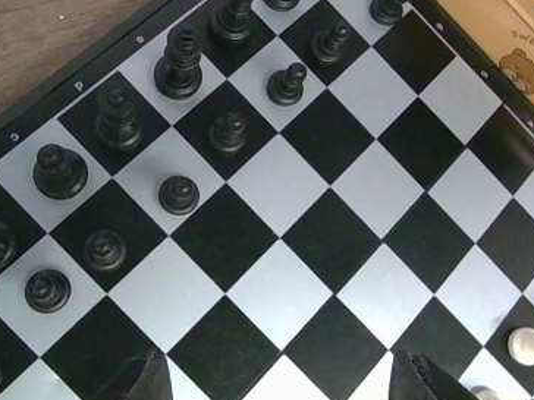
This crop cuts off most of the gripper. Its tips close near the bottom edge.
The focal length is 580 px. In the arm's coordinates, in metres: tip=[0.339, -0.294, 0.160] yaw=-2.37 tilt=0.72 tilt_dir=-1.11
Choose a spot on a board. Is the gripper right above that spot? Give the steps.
Board: pixel (304, 264)
Where the gripper would land: (193, 353)
Gap right in the image: about 0.044 m
Gap up in the image: about 0.034 m
Image right, in the arm's axes = (cos(yaw), sin(yaw)) = (cos(-2.37), sin(-2.37)) = (-0.717, -0.697)
Image up, in the arm's axes = (-sin(yaw), cos(yaw)) = (0.697, -0.717)
Move = gap right * image right + gap up * image up = 0.044 * (-0.717, -0.697) + 0.034 * (0.697, -0.717) = (-0.008, -0.055) m
New position = tip + move = (0.339, -0.294) + (-0.008, -0.055) = (0.331, -0.349) m
Distance to move = sqrt((-0.008)^2 + (-0.055)^2) = 0.056 m
Lined up (within 0.02 m)? 0.056 >= 0.02, so no
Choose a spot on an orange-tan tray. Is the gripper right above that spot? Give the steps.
Orange-tan tray: pixel (522, 44)
Where the gripper would land: (193, 353)
Gap right in the image: about 0.147 m
Gap up in the image: about 0.135 m
Image right, in the arm's axes = (cos(yaw), sin(yaw)) = (cos(-2.37), sin(-2.37)) = (-0.717, -0.697)
Image up, in the arm's axes = (-sin(yaw), cos(yaw)) = (0.697, -0.717)
Move = gap right * image right + gap up * image up = 0.147 * (-0.717, -0.697) + 0.135 * (0.697, -0.717) = (-0.011, -0.199) m
New position = tip + move = (0.339, -0.294) + (-0.011, -0.199) = (0.328, -0.493) m
Distance to move = sqrt((-0.011)^2 + (-0.199)^2) = 0.199 m
Lined up (within 0.02 m)? 0.199 >= 0.02, so no
